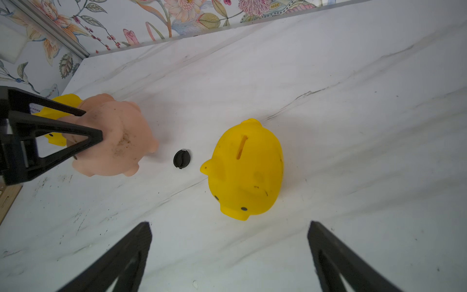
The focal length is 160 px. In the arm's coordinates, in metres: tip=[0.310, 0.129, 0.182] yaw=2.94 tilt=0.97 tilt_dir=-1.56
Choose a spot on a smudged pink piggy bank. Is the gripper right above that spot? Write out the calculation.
Smudged pink piggy bank: pixel (112, 157)
Spot straight below the gripper: (262, 231)
Gap right in the picture ≈ -0.189 m
Gap up in the picture ≈ 0.085 m
Picture right, in the arm's axes = (cos(yaw), sin(yaw)) = (cos(2.94), sin(2.94)) = (-0.980, 0.200)
Picture up, in the arm's axes = (-sin(yaw), cos(yaw)) = (-0.200, -0.980)
Move = gap right · picture right + gap up · picture up = -0.189 · (-0.980, 0.200) + 0.085 · (-0.200, -0.980) = (0.168, -0.121) m
New position = tip + move = (0.310, 0.129) + (0.168, -0.121) = (0.478, 0.008) m
Distance to move = √(0.168² + (-0.121)²) = 0.207 m
Lined up (within 0.02 m)? 0.207 ≥ 0.02, so no
